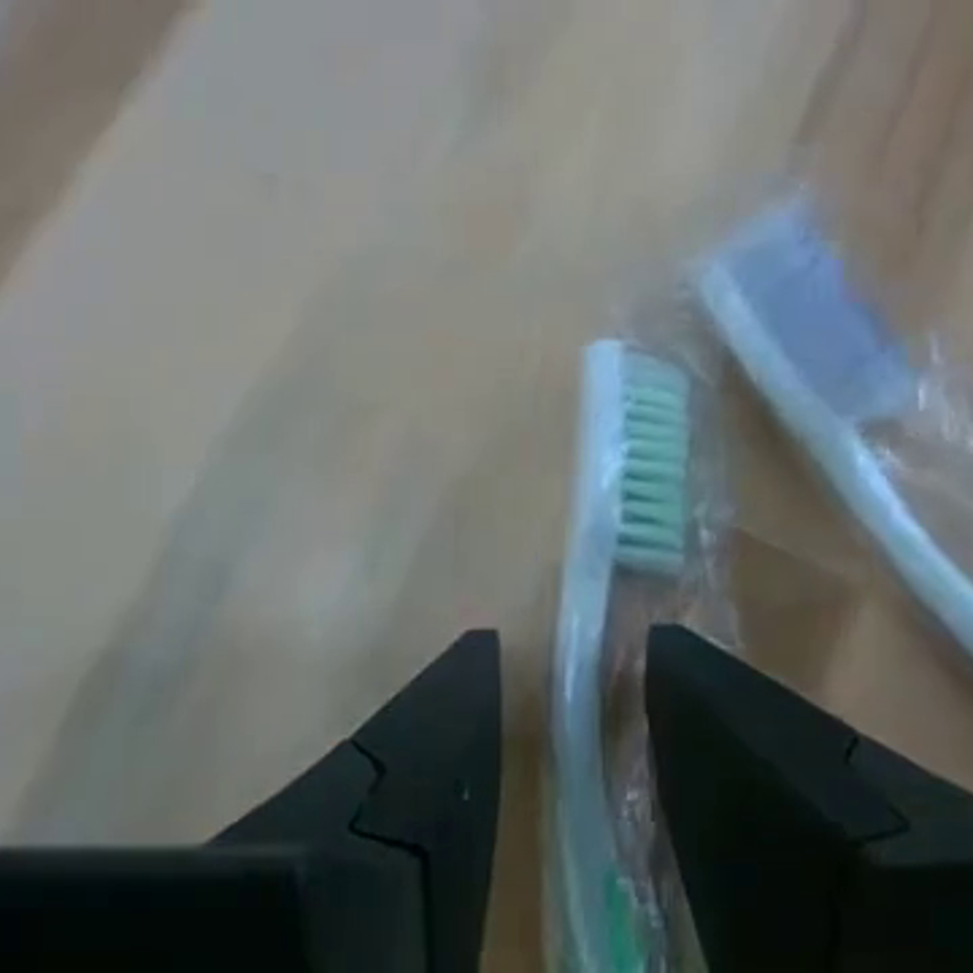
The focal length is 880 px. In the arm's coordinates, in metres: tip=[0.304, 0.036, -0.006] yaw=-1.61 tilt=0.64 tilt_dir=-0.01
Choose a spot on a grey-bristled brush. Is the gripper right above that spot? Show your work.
Grey-bristled brush: at (904, 541)
Spot straight below the gripper: (583, 647)
Error right in the image ≈ 0.043 m
Error up in the image ≈ 0.013 m
Image right, in the arm's axes = (cos(yaw), sin(yaw)) = (cos(-1.61), sin(-1.61)) = (-0.039, -0.999)
Image up, in the arm's axes = (-sin(yaw), cos(yaw)) = (0.999, -0.039)
Move = error right × image right + error up × image up = 0.043 × (-0.039, -0.999) + 0.013 × (0.999, -0.039) = (0.011, -0.043) m
Target = tip + move = (0.304, 0.036) + (0.011, -0.043) = (0.315, -0.007) m
Length of the move = √(0.011² + (-0.043)²) = 0.044 m
Lined up (within 0.02 m)? 0.044 ≥ 0.02, so no
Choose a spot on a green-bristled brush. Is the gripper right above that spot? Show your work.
Green-bristled brush: at (633, 463)
Spot straight below the gripper: (583, 647)
Error right in the image ≈ 0.007 m
Error up in the image ≈ 0.023 m
Image right, in the arm's axes = (cos(yaw), sin(yaw)) = (cos(-1.61), sin(-1.61)) = (-0.039, -0.999)
Image up, in the arm's axes = (-sin(yaw), cos(yaw)) = (0.999, -0.039)
Move = error right × image right + error up × image up = 0.007 × (-0.039, -0.999) + 0.023 × (0.999, -0.039) = (0.023, -0.008) m
Target = tip + move = (0.304, 0.036) + (0.023, -0.008) = (0.327, 0.028) m
Length of the move = √(0.023² + (-0.008)²) = 0.024 m
Lined up (within 0.02 m)? 0.024 ≥ 0.02, so no
